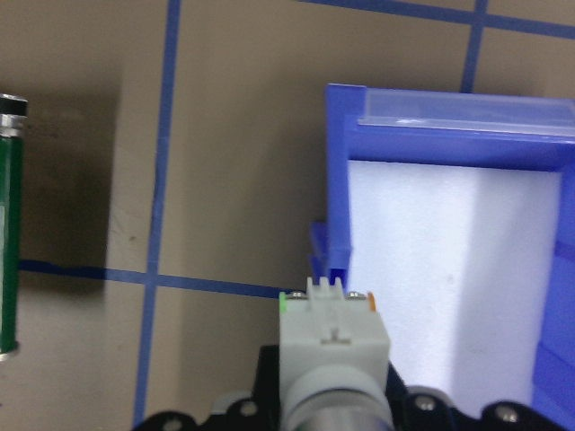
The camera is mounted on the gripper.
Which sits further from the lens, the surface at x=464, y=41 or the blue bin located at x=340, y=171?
I'd go with the surface at x=464, y=41.
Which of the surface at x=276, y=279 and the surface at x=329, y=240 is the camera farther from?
I think the surface at x=276, y=279.
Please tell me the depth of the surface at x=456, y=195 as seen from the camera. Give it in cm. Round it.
It's 34 centimetres away.
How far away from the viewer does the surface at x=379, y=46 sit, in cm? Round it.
Roughly 32 centimetres from the viewpoint.
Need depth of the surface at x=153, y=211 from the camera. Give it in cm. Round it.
It's roughly 34 centimetres from the lens.
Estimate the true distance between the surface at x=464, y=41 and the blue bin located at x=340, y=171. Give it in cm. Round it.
Just about 18 centimetres.
